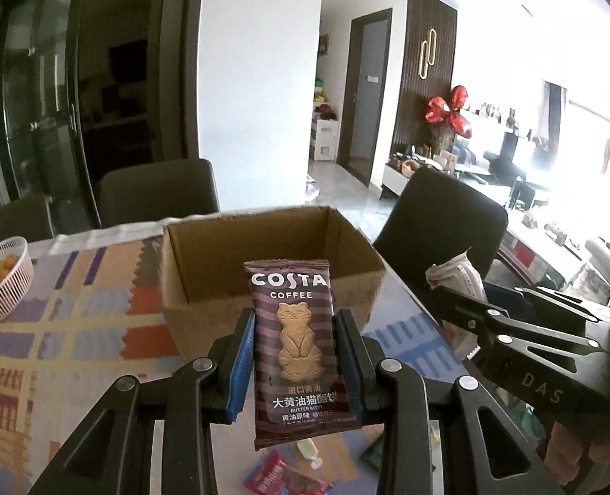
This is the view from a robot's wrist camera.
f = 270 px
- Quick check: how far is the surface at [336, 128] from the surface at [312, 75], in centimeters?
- Just about 232.1 cm.
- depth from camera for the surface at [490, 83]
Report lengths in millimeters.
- The camera is 2064 mm from the surface at [490, 83].
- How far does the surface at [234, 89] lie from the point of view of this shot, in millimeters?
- Estimated at 1077 mm.
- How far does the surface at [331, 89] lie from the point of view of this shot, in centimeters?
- 330.2 cm, roughly.
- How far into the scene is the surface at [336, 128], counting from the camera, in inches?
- Maybe 130.6 in.
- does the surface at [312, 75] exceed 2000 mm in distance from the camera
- no
